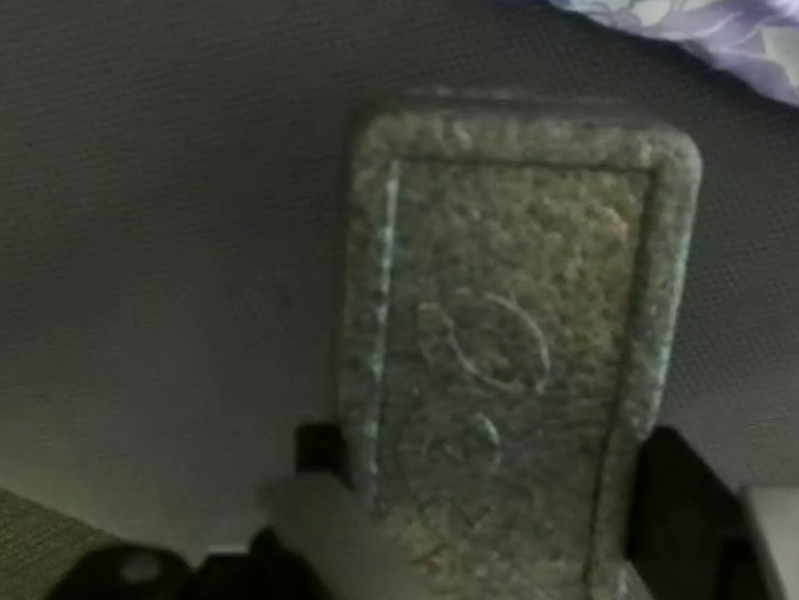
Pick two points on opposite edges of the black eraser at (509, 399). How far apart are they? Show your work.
True span ≈ 5.1 cm
Opposite edges: (335, 369), (654, 425)
Apparent span = √((654 − 335)² + (425 − 369)²) = 324 px
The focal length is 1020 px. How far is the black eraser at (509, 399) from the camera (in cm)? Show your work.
Distance = focal length × true span / apparent span = 1020 × 5.1 / 324 = 16.1 cm
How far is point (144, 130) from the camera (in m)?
0.202
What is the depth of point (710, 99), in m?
0.196
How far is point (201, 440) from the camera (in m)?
0.230
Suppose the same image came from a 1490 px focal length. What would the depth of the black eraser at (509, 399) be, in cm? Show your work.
Distance = focal length × true span / apparent span = 1490 × 5.1 / 324 = 23.5 cm
